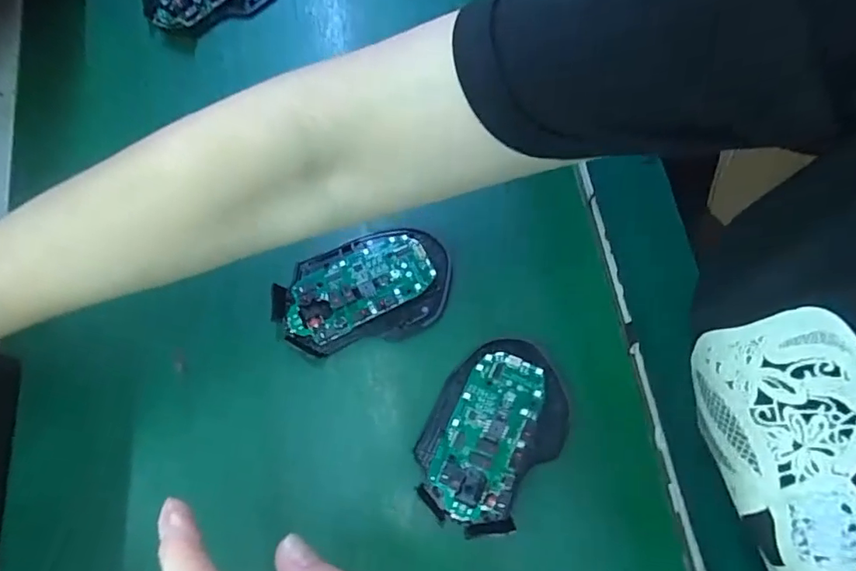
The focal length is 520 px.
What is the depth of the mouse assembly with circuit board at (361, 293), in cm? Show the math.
Edges: (271, 314), (451, 270)
True size ≈ 12.0 cm
Size in pixels = √((451 − 271)² + (314 − 270)²) = 185 px
Depth = focal length × true size / size in pixels = 520 × 12.0 / 185 = 33.7 cm
